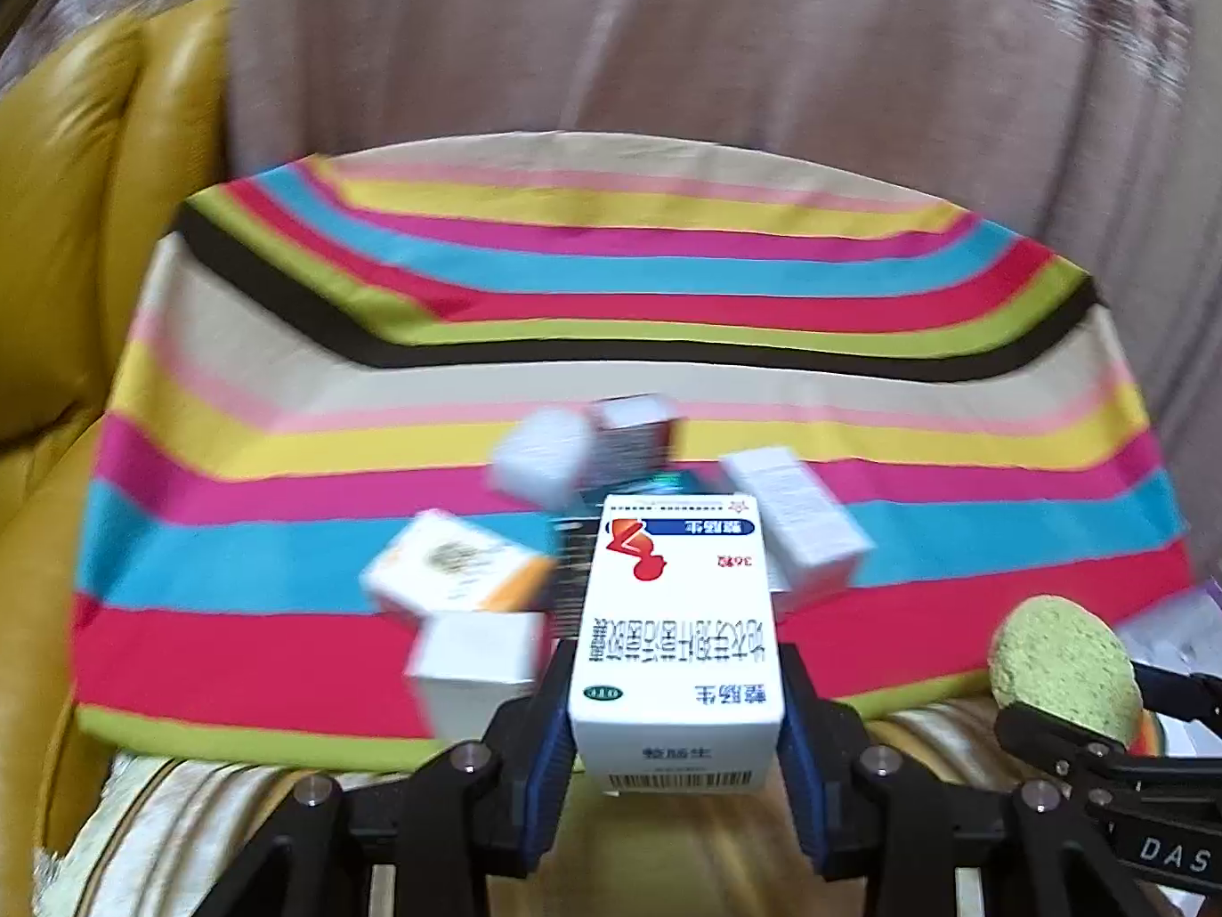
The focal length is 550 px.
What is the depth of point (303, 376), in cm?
32.6
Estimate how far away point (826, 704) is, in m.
0.10
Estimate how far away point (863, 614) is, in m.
0.26
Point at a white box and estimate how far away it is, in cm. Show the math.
Position in the image: (675, 642)
Endpoints: (577, 640), (778, 645)
Apparent size = sqrt((778 - 577)^2 + (645 - 640)^2) = 201 px
True size: about 4.1 cm
Depth = focal length * true size / apparent size = 550 * 4.1 / 201 = 11.2 cm
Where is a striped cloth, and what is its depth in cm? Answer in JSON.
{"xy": [618, 251], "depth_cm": 54.6}
